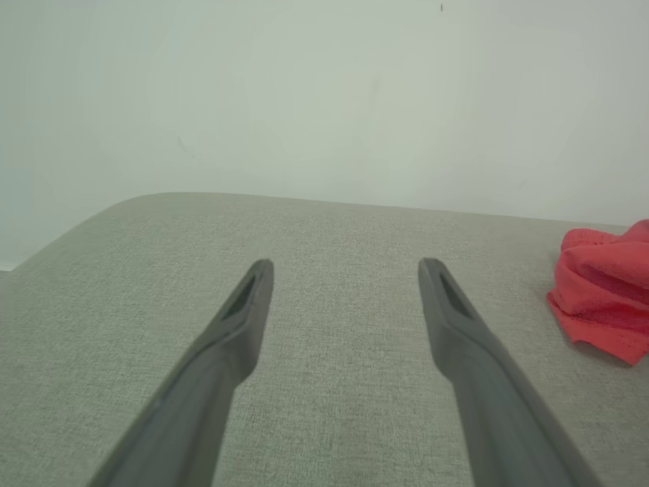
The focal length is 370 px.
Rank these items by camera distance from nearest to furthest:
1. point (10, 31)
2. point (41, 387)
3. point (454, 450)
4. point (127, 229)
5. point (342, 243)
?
1. point (454, 450)
2. point (41, 387)
3. point (342, 243)
4. point (127, 229)
5. point (10, 31)

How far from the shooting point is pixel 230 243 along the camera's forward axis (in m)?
0.362

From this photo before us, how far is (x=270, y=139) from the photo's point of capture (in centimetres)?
61.8

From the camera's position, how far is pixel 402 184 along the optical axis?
0.632m

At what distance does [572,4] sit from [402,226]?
1.407 ft

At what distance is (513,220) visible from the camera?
0.452 m

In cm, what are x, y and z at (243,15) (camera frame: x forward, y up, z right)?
(54.4, 34.0, -12.0)

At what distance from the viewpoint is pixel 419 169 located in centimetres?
61.8

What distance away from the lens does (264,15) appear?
54.1 centimetres

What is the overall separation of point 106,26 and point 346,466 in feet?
2.248

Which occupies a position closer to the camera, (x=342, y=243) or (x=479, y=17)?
(x=342, y=243)

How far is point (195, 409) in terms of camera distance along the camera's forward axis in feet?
0.208

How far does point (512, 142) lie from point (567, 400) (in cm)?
48.6

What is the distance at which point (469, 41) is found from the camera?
52.8cm

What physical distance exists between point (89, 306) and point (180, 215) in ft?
0.553

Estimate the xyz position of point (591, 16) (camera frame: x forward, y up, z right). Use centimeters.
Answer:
(49.5, 33.2, 38.7)

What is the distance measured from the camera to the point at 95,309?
280mm

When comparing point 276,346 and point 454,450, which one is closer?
point 454,450

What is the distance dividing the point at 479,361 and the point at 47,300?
1.123ft

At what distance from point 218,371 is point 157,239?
339 millimetres

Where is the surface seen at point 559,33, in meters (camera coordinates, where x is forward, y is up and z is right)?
(0.510, 0.310, 0.346)

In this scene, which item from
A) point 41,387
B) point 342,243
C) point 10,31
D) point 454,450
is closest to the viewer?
point 454,450
